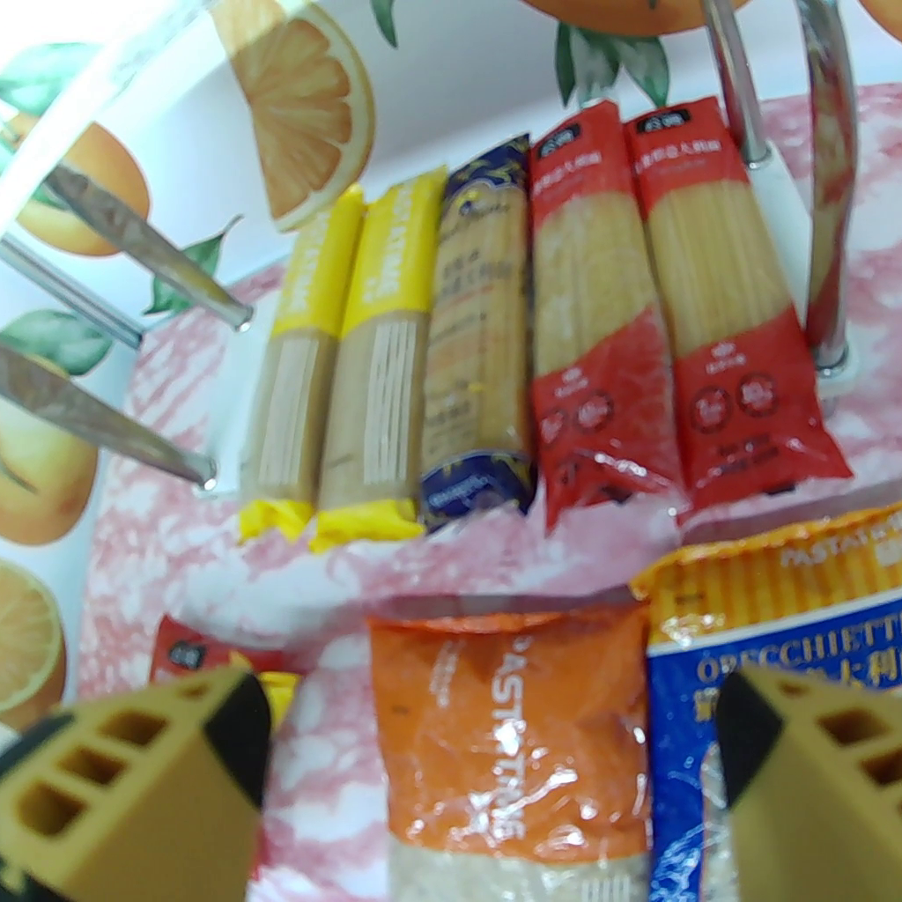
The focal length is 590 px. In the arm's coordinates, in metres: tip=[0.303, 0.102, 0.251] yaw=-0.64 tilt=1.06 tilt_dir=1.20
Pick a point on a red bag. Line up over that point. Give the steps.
Red bag: at (752, 433)
Spot straight below the gripper: (685, 713)
Error right in the image ≈ 0.054 m
Error up in the image ≈ 0.110 m
Image right, in the arm's axes = (cos(yaw), sin(yaw)) = (cos(-0.64), sin(-0.64)) = (0.802, -0.597)
Image up, in the arm's axes = (-sin(yaw), cos(yaw)) = (0.597, 0.802)
Move = error right × image right + error up × image up = 0.054 × (0.802, -0.597) + 0.110 × (0.597, 0.802) = (0.109, 0.056) m
Goal = tip + move = (0.303, 0.102) + (0.109, 0.056) = (0.412, 0.158) m
Length of the move = √(0.109² + 0.056²) = 0.123 m
Lined up already (within 0.02 m)? 0.123 ≥ 0.02, so no
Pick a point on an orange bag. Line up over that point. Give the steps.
Orange bag: at (510, 719)
Spot straight below the gripper: (685, 713)
Error right in the image ≈ -0.089 m
Error up in the image ≈ 0.004 m
Image right, in the arm's axes = (cos(yaw), sin(yaw)) = (cos(-0.64), sin(-0.64)) = (0.802, -0.597)
Image up, in the arm's axes = (-sin(yaw), cos(yaw)) = (0.597, 0.802)
Move = error right × image right + error up × image up = -0.089 × (0.802, -0.597) + 0.004 × (0.597, 0.802) = (-0.069, 0.056) m
Goal = tip + move = (0.303, 0.102) + (-0.069, 0.056) = (0.234, 0.158) m
Length of the move = √((-0.069)² + 0.056²) = 0.089 m
Lined up already (within 0.02 m)? 0.089 ≥ 0.02, so no
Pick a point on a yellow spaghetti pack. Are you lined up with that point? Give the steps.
Yellow spaghetti pack: at (283, 452)
Spot straight below the gripper: (685, 713)
Error right in the image ≈ -0.214 m
Error up in the image ≈ 0.161 m
Image right, in the arm's axes = (cos(yaw), sin(yaw)) = (cos(-0.64), sin(-0.64)) = (0.802, -0.597)
Image up, in the arm's axes = (-sin(yaw), cos(yaw)) = (0.597, 0.802)
Move = error right × image right + error up × image up = -0.214 × (0.802, -0.597) + 0.161 × (0.597, 0.802) = (-0.076, 0.257) m
Goal = tip + move = (0.303, 0.102) + (-0.076, 0.257) = (0.227, 0.359) m
Length of the move = √((-0.076)² + 0.257²) = 0.268 m
Lined up (within 0.02 m)? 0.268 ≥ 0.02, so no
